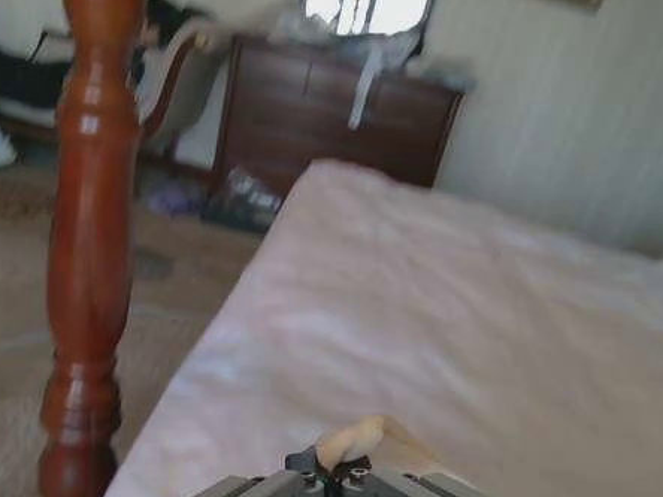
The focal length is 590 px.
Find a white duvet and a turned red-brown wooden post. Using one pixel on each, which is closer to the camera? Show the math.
White duvet: at (581, 379), depth ≈ 78.8 cm
Turned red-brown wooden post: at (90, 258), depth ≈ 64.9 cm
Compare the depths: 64.9 < 78.8
Closer: turned red-brown wooden post
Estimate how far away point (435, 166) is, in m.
2.991
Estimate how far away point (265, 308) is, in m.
0.765
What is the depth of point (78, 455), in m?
0.750
